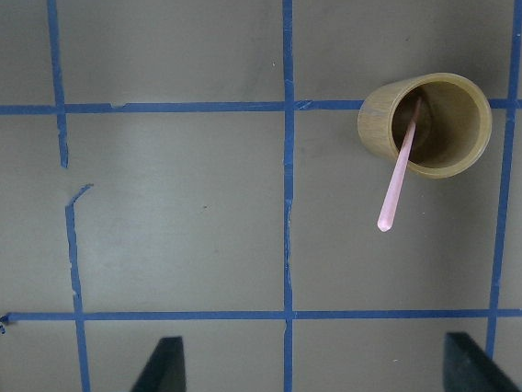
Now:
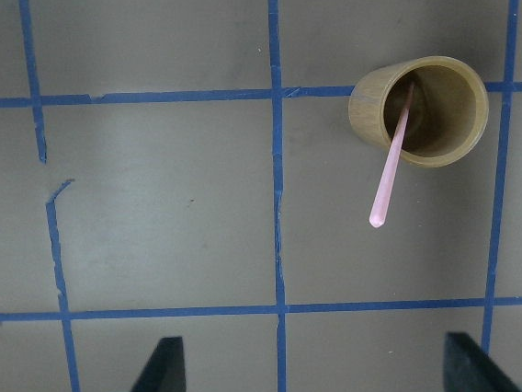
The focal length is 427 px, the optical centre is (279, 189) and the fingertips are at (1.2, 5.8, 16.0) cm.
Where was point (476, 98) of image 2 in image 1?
[480, 113]
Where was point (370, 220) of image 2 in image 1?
[378, 224]
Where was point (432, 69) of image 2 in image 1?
[438, 85]
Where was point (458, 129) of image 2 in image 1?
[463, 142]
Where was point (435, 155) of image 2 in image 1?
[440, 166]
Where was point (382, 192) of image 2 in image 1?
[390, 199]
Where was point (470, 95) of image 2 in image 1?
[474, 110]
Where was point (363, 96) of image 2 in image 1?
[372, 109]
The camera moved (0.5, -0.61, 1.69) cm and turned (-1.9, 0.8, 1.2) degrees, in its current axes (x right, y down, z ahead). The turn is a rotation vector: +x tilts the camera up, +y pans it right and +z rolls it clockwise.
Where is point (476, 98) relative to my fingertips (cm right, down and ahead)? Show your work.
Same point in image 1: (480, 113)
Lens distortion: small
Corrected for the turn = (480, 113) rotated by (1.9, -0.8, -1.2) degrees = (472, 95)
Parallax in x = 472 - 476 = -4 px, too small to triangulate
Estimated depth ≈ 32.2 cm
Right of the camera = (x - centre x) × depth / focal length = (476 - 279) × 32.2 / 427 = 14.9 cm
Down from the camera = (y - centre y) × depth / focal length = (98 - 189) × 32.2 / 427 = -6.9 cm
From the fingertips = (right, down, depth) - fingertips = (14.9, -6.9, 32.2) - (1.2, 5.8, 16.0) = (13.7, -12.7, 16.2) cm
Between the fingers? no
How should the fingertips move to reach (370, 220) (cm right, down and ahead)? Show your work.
Same point in image 1: (378, 224)
Lens distortion: small
Corrected for the turn = (378, 224) rotated by (1.9, -0.8, -1.2) degrees = (372, 208)
Parallax in y = 208 - 220 = -12 px
Pixels from centre = 208 - 189 = 19 px
Depth = (focal length × move down - pixels from centre × move ahead) / parallax = (427 × (-0.61) - 19 × 1.69) / (-12) = (-260.47 - 32.11) / (-12) = -292.58 / (-12) = 24.4 cm
Right of the camera = (x - centre x) × depth / focal length = (370 - 279) × 24.4 / 427 = 5.2 cm
Down from the camera = (y - centre y) × depth / focal length = (220 - 189) × 24.4 / 427 = 1.8 cm
From the fingertips = (right, down, depth) - fingertips = (5.2, 1.8, 24.4) - (1.2, 5.8, 16.0) = (4.0, -4.0, 8.4) cm
Between the fingers? no
